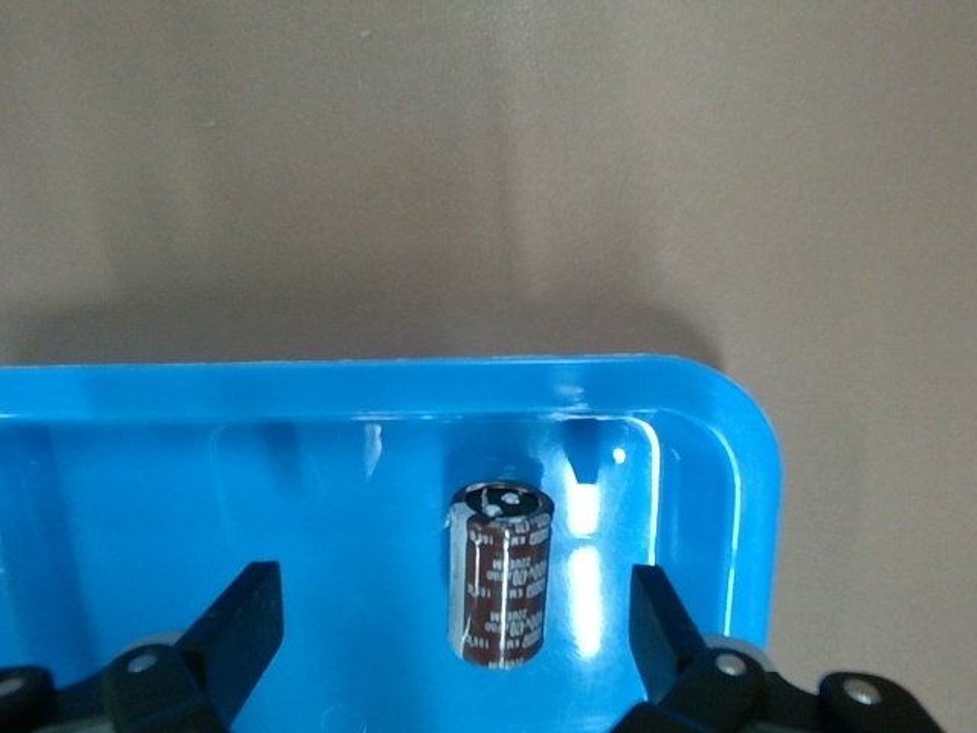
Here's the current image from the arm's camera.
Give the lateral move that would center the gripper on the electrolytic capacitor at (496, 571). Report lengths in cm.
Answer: right by 1.1 cm
